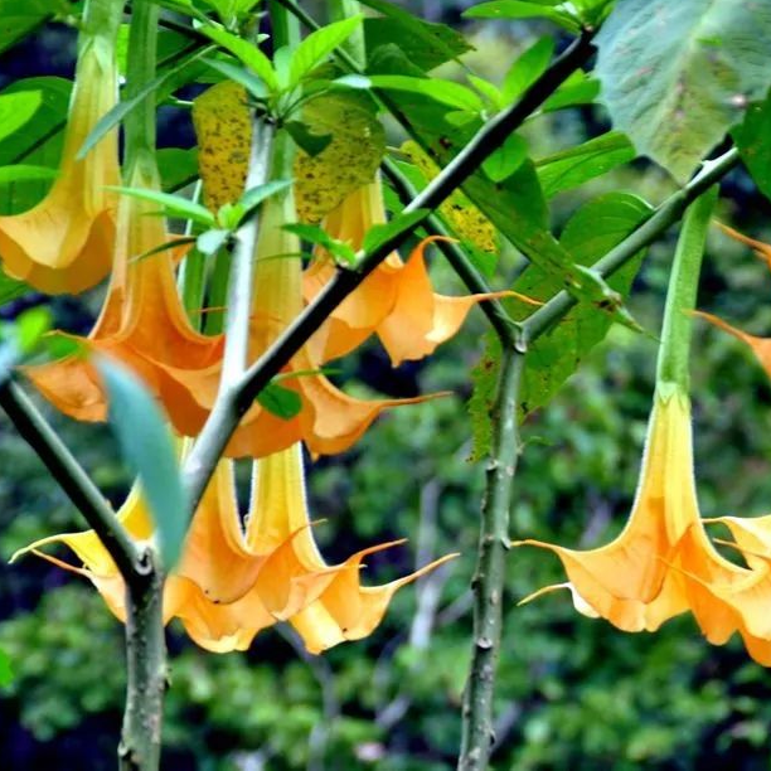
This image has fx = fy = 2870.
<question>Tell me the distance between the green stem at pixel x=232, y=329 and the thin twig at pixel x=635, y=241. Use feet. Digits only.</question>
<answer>1.0</answer>
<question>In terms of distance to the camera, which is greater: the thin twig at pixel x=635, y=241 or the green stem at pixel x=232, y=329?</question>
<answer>thin twig</answer>
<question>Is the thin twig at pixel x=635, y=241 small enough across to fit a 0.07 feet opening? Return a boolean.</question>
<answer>True</answer>
